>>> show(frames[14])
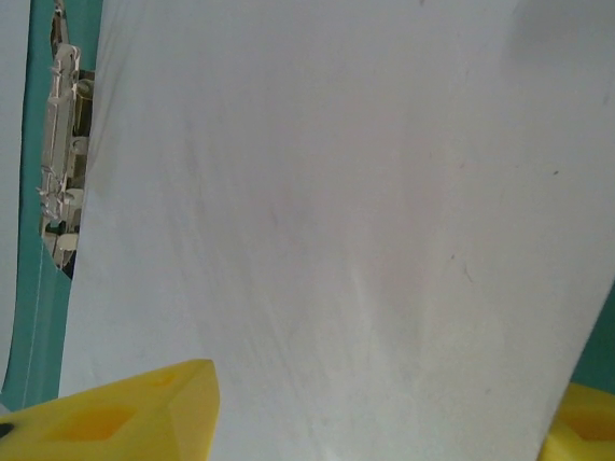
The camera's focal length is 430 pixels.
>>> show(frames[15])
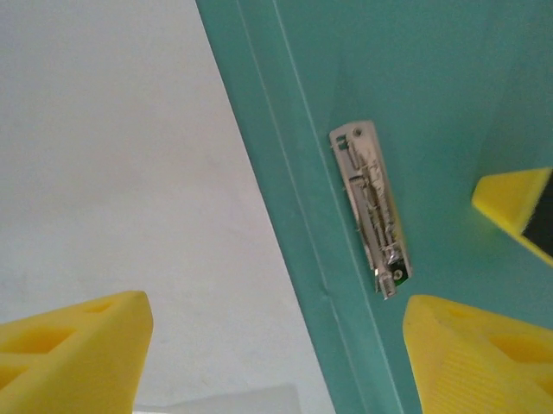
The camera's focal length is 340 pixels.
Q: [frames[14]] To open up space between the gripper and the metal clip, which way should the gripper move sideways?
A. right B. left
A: A
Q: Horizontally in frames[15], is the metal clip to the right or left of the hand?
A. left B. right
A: B
